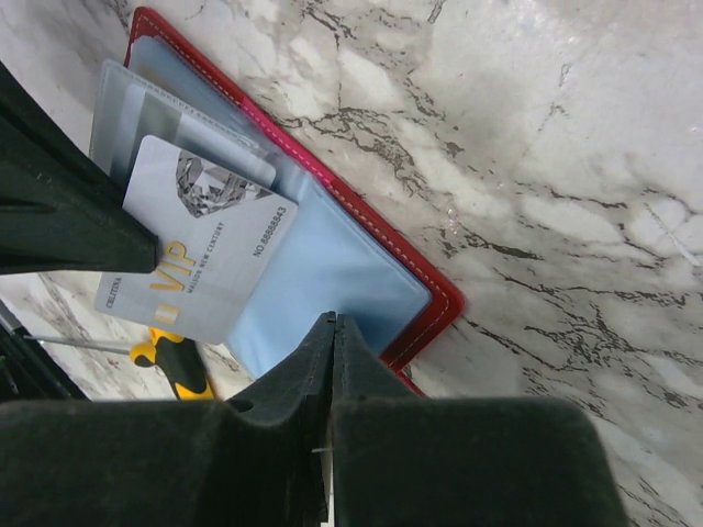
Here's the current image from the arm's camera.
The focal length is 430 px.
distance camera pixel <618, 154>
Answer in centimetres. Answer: The distance between the camera and pixel <618, 154> comes out to 9.7 cm.
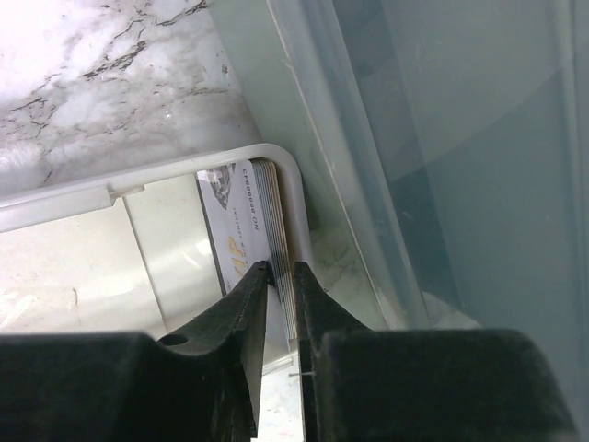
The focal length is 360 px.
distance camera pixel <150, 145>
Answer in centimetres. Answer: The distance between the camera and pixel <150, 145> comes out to 17.5 cm.
